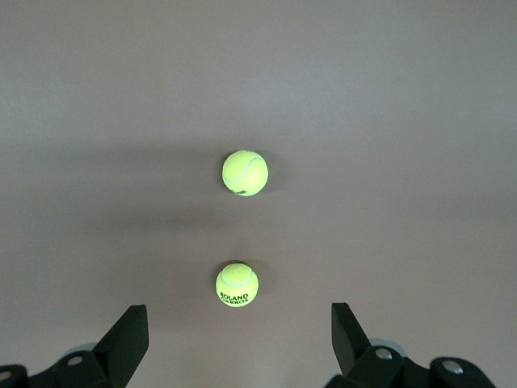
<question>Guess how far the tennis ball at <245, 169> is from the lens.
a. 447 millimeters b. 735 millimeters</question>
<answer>a.</answer>
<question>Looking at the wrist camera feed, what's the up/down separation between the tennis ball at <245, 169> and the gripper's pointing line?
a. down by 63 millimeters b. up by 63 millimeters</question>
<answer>b.</answer>
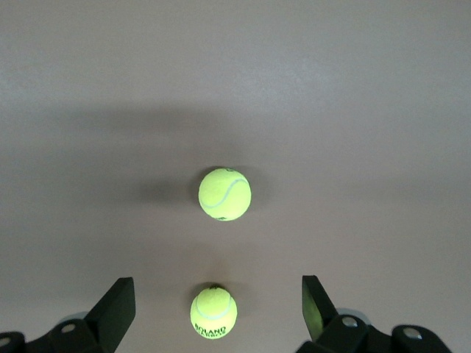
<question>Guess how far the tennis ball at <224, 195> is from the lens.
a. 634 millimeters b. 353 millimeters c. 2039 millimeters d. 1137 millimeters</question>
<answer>b.</answer>
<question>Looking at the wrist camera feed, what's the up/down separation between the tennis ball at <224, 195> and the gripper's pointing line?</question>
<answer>up by 16 millimeters</answer>
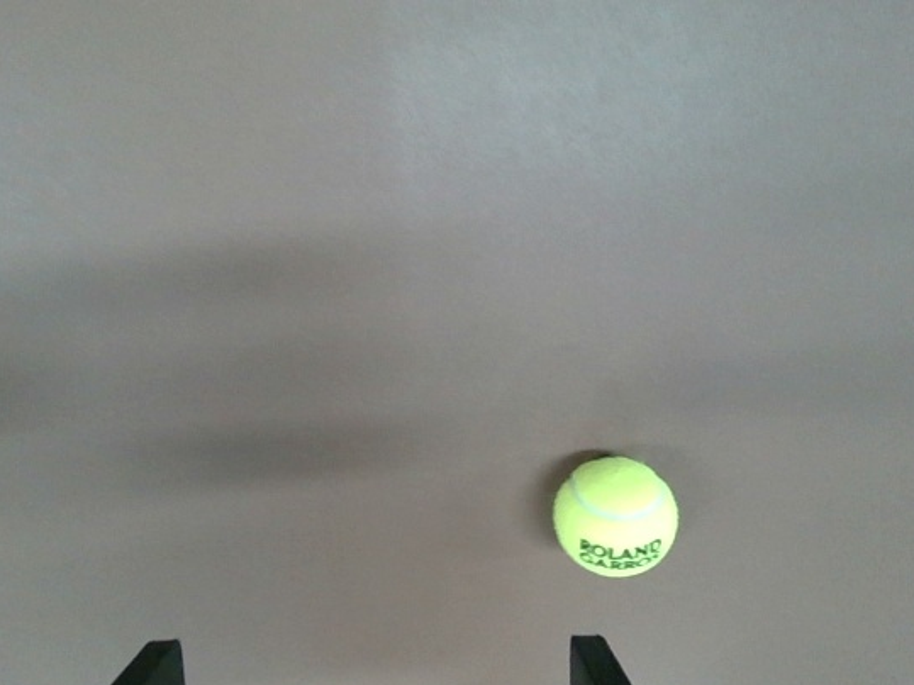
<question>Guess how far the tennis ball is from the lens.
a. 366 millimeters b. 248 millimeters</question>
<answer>a.</answer>
